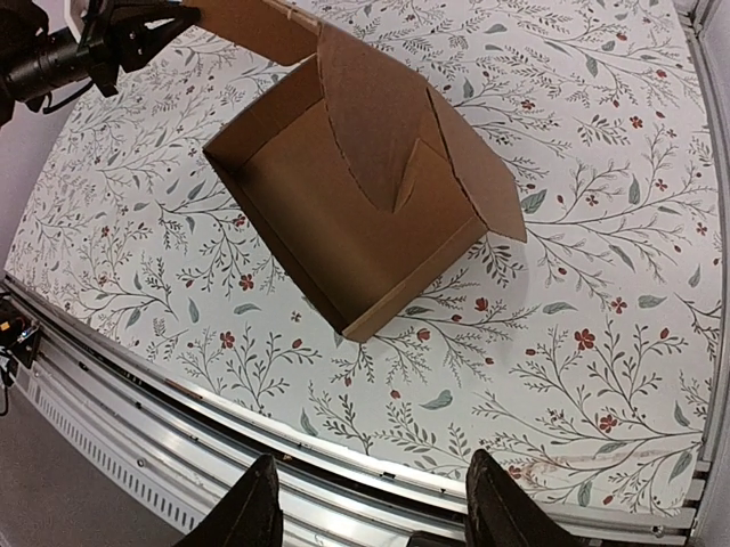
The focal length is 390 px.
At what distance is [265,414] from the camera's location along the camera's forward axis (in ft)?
1.134

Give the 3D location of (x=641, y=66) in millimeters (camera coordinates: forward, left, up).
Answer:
(349, -338, 252)

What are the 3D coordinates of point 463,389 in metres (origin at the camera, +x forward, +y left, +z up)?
(0.311, -0.082, -0.100)

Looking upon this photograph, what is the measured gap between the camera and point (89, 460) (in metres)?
0.377

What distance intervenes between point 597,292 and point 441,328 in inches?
5.71

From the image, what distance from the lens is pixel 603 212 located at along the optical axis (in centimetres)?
32.0

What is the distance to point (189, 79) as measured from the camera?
20.64 inches

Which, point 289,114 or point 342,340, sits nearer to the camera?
point 342,340

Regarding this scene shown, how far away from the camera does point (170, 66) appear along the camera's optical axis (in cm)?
55.5

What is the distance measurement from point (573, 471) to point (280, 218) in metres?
0.368

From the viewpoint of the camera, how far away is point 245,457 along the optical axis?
1.108 feet

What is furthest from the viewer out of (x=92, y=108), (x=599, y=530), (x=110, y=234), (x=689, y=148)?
(x=92, y=108)

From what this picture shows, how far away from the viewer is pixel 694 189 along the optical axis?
0.980ft

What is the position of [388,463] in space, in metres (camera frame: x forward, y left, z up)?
(0.308, -0.019, -0.166)

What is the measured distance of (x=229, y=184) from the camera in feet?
1.286

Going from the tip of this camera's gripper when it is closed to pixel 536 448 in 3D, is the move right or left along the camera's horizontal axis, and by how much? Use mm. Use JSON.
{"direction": "right", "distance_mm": 141}

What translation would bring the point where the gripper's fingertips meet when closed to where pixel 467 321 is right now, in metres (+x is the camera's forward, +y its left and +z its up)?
(0.233, -0.085, 0.009)

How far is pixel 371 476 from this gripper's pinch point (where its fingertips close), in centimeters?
25.0

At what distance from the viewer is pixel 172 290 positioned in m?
0.412

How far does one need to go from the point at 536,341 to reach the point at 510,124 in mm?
221

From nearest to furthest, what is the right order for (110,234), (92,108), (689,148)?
(689,148) < (110,234) < (92,108)

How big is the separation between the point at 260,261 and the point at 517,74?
0.354 metres

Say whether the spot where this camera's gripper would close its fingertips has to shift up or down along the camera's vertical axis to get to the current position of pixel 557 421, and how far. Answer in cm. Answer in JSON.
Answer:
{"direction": "down", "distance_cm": 7.3}

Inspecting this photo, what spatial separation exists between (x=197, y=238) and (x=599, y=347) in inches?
16.96

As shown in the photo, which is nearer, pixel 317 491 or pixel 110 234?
pixel 317 491

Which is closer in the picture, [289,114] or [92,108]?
[289,114]
